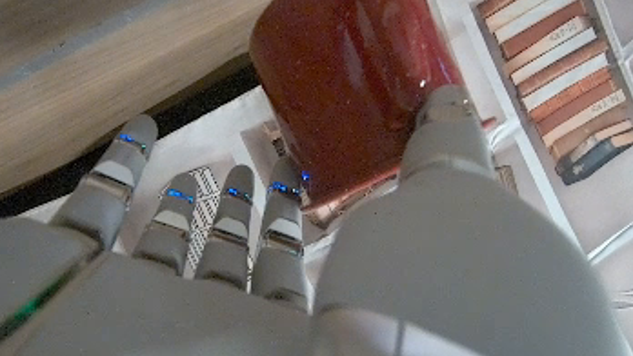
(1) how much behind pixel (68, 171) is pixel (619, 111)
(in cm)
Solution: roughly 12.0 centimeters
(2) how much behind pixel (202, 140) is pixel (512, 182)
(in cm)
Solution: roughly 9.4 centimeters
(3) how much behind pixel (17, 195) is pixel (479, 113)
(in cm)
Solution: roughly 8.8 centimeters
(4) What depth would a depth sensor at the camera report for pixel (171, 175) (cm)?
Solution: roughly 43.7 centimeters
(5) Checking: how far is pixel (68, 171) from pixel (619, 111) (cm)?
Solution: roughly 71.2 centimeters
(6) how far is pixel (479, 113) from pixel (202, 140) in real life
(in cm)
Solution: roughly 34.4 centimeters
